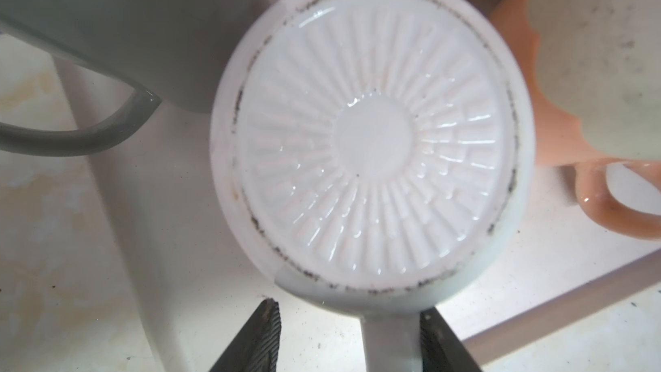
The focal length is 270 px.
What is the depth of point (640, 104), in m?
0.077
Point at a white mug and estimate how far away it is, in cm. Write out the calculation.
Location: (374, 135)
Edges: (216, 97), (501, 250)
Size in the image = √((501 - 216)² + (250 - 97)²) = 323 px
Physical size ≈ 8.1 cm
Distance = focal length × physical size / size in the image = 270 × 8.1 / 323 = 6.8 cm
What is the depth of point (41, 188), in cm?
15.6
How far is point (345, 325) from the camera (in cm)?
15.5
